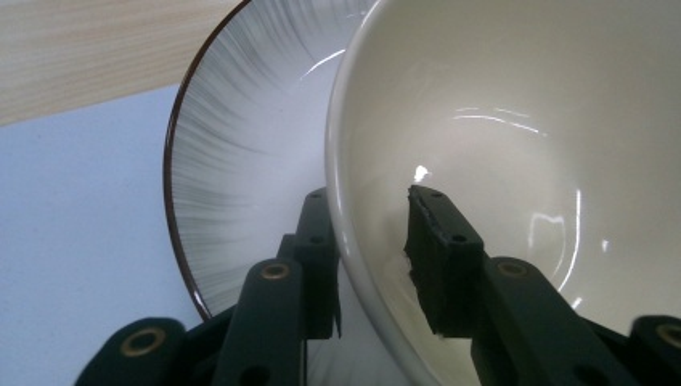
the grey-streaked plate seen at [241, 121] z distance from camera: 0.123 m
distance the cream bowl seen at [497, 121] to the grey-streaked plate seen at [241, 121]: 0.089 m
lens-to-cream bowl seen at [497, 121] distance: 0.121 m
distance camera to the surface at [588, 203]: 0.112 m
